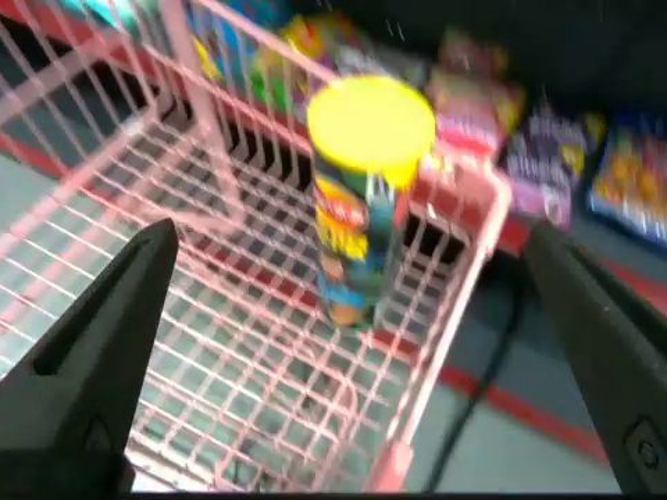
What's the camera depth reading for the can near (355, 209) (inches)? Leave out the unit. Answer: 11.0
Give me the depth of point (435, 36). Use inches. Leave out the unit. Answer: 30.8
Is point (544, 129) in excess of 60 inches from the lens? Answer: no
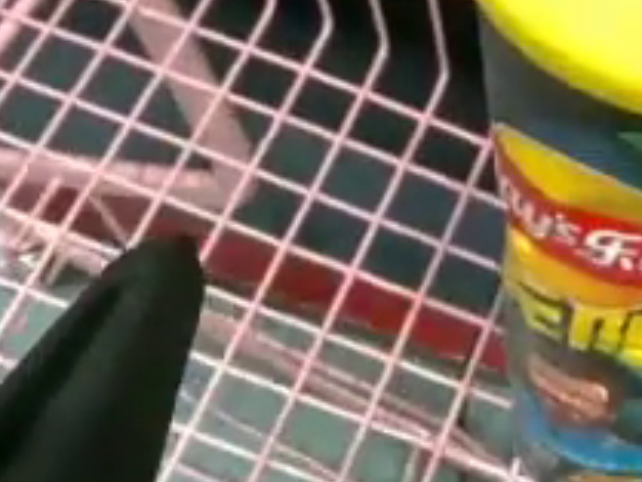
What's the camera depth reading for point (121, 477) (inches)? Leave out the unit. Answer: 4.3
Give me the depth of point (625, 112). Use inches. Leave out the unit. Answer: 5.0
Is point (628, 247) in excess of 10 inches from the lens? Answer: no
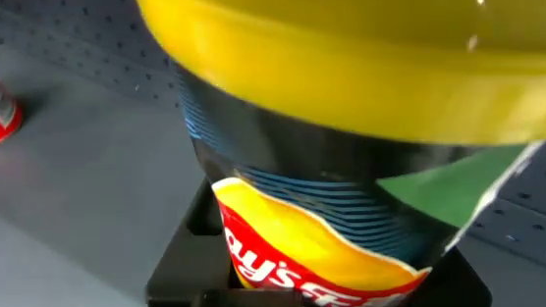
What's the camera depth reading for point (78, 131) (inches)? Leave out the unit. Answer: 11.8
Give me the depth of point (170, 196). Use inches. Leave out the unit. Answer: 10.4
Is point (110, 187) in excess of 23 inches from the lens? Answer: no
